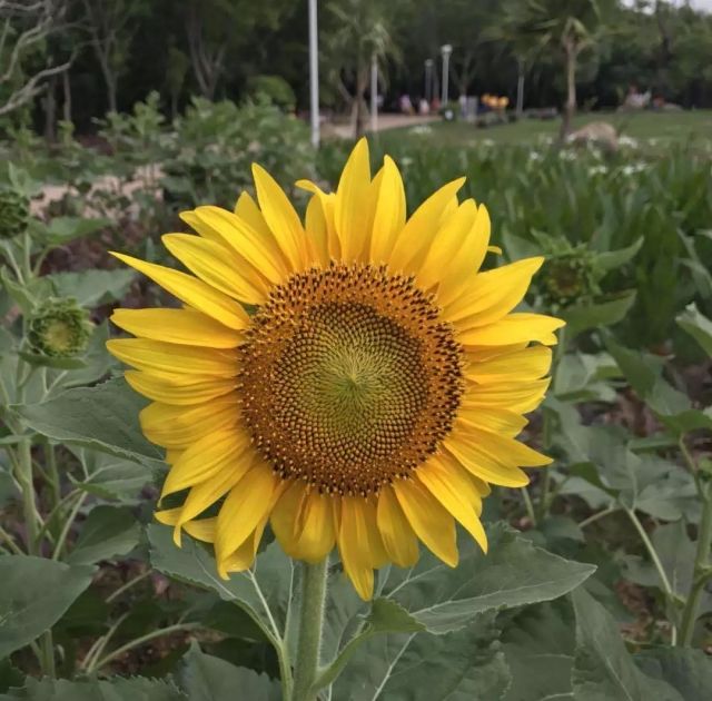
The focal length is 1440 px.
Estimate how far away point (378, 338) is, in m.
0.694
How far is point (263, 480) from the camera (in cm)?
68.8
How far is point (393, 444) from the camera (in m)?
0.690
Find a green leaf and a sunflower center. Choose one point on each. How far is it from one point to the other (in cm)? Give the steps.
Green leaf: pixel (481, 581), depth ≈ 72.7 cm
Sunflower center: pixel (349, 378), depth ≈ 68.6 cm
Difference across the image ≈ 12.3 cm
Depth difference = 72.7 - 68.6 = 4.1 cm
Distance = √(difference across the image² + depth difference²) = √(12.3² + 4.1²) = 13.0 cm
